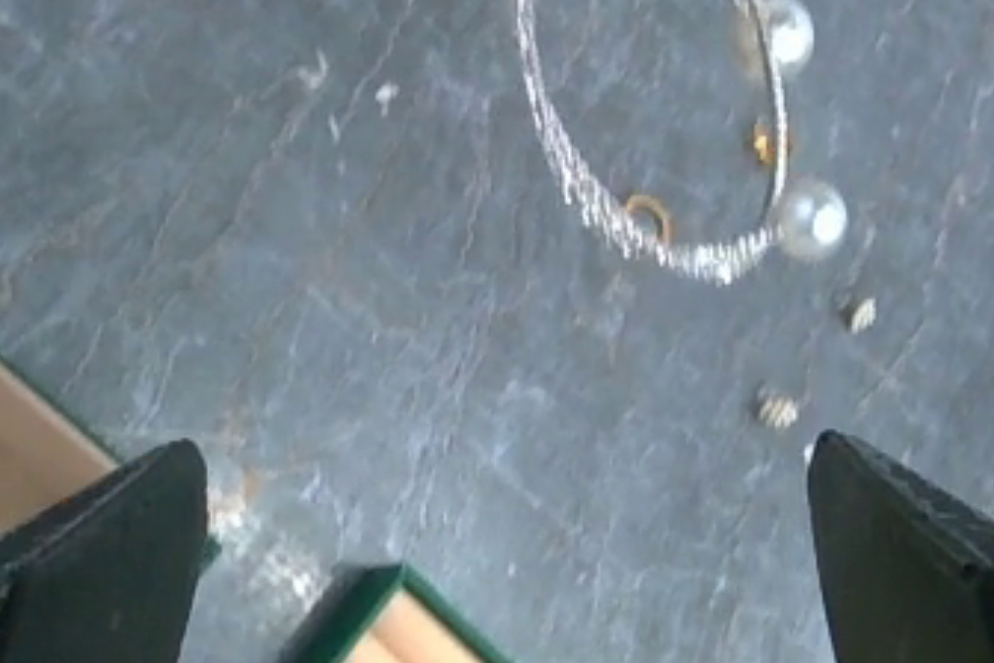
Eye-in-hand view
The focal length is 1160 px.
Does the gripper undershoot the pearl at (809,217) with its fingertips when it advances 36 cm in its pointing direction? no
Tell me: right or left, which direction moves the gripper away from the pearl at (809,217)? left
